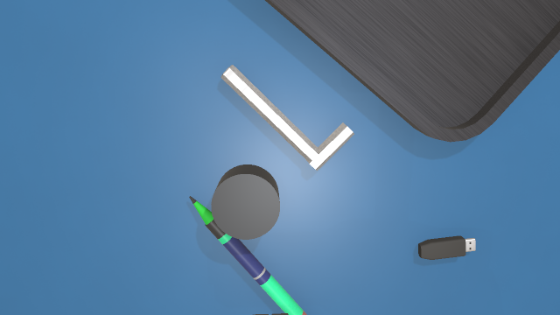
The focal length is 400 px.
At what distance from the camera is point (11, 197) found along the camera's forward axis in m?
0.228

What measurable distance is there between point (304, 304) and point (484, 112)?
0.154m

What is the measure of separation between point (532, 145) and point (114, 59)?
24.2 cm

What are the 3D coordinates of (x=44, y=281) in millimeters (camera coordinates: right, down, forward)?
(-142, 74, 239)

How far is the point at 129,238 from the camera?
0.235 m

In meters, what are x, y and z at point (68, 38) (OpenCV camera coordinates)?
(-0.112, -0.064, 0.211)

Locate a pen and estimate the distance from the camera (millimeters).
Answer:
[250, 263], 231 millimeters

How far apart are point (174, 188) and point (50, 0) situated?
118 mm

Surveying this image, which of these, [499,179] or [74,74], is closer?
[74,74]

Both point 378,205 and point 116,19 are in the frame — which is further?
point 378,205

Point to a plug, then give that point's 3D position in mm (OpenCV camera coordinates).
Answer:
[445, 248], at (98, 54, 236)

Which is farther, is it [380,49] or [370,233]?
[370,233]

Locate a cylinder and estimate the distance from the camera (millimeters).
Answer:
(246, 202), 209 millimeters

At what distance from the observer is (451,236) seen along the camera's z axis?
240 millimetres

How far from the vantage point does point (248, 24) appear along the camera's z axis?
0.698 ft

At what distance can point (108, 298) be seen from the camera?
9.54 inches

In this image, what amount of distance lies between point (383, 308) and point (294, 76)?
0.506 feet

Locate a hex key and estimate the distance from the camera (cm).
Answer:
[284, 124], 21.6 cm

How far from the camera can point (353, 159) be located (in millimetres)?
230

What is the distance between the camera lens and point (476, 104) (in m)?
0.223

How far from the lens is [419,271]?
0.246 metres
